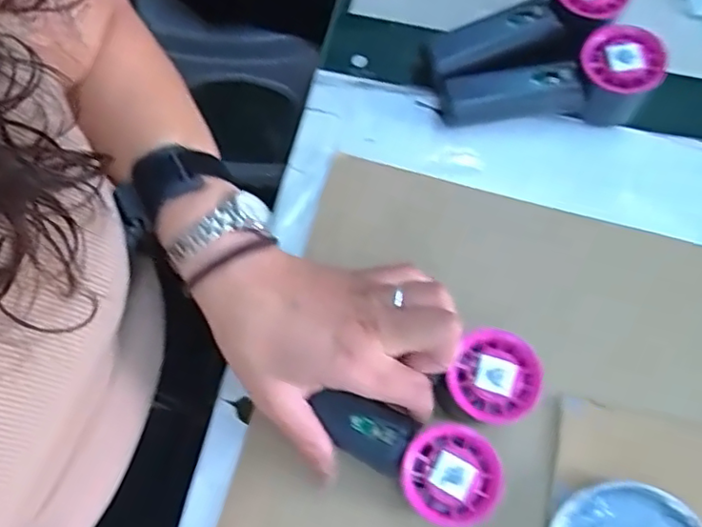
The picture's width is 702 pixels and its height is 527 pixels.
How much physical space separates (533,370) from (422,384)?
7.3 centimetres

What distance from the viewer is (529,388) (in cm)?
36.3

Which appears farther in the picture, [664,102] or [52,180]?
[664,102]

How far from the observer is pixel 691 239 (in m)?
0.452

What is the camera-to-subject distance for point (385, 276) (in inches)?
14.26

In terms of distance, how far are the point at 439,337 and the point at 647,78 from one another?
0.260 meters

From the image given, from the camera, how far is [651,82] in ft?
1.440

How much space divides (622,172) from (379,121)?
0.190 meters

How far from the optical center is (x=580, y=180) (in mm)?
458

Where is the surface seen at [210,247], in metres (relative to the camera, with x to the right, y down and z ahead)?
(-0.079, -0.009, 0.331)

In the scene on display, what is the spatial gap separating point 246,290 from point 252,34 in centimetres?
62.2

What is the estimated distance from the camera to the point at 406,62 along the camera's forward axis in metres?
0.499

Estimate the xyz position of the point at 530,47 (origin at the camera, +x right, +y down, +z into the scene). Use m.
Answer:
(0.136, -0.164, 0.465)

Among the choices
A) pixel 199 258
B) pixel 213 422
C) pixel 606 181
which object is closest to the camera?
pixel 199 258

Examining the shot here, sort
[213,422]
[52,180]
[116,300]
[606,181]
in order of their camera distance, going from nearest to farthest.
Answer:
[52,180] → [116,300] → [213,422] → [606,181]

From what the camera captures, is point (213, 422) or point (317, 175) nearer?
point (213, 422)

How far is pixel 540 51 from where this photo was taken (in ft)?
1.520

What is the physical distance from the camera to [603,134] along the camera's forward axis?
0.478 m

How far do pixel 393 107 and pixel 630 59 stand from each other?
0.173m

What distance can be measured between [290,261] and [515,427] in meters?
0.186

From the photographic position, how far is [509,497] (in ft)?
1.255

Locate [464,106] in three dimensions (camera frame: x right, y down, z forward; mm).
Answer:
(85, -119, 459)

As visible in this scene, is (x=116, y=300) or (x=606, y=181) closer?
(x=116, y=300)
